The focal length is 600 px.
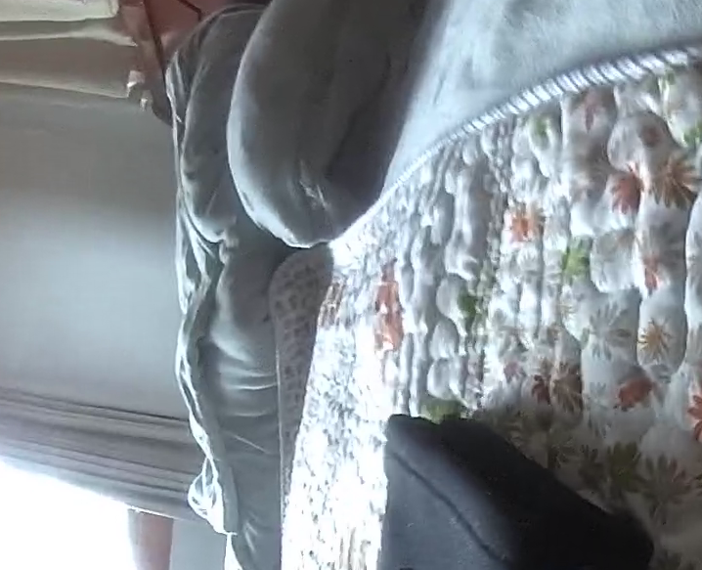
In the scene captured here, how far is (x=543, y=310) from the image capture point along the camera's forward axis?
0.173 m

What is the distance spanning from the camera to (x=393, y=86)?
59.0 centimetres

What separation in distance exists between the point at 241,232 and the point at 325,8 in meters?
0.329

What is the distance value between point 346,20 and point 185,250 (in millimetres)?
604

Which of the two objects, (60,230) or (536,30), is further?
(60,230)

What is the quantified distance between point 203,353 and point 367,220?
1.545 feet

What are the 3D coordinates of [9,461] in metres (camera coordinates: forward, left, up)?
(1.972, 1.341, -0.561)

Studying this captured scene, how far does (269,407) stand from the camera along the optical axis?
87.1cm

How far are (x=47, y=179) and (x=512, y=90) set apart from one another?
8.133ft

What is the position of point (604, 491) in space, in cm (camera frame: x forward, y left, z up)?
(12.5, -5.9, -4.7)

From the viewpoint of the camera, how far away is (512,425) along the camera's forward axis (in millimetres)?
176

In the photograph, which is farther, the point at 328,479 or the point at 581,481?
the point at 328,479

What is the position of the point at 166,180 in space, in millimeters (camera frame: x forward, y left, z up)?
(2318, 741, 439)

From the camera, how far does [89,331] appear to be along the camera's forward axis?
216.1cm

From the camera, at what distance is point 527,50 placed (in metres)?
0.237

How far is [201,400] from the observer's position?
2.992ft

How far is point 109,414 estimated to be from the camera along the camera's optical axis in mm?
2047

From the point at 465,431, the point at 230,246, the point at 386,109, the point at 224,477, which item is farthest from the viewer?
the point at 224,477

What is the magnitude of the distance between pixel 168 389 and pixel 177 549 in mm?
630

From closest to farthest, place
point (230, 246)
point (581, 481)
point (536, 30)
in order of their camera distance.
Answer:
point (581, 481) → point (536, 30) → point (230, 246)

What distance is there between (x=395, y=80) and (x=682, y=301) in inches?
20.68

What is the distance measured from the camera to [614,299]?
0.450ft

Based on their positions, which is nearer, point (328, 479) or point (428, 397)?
point (428, 397)
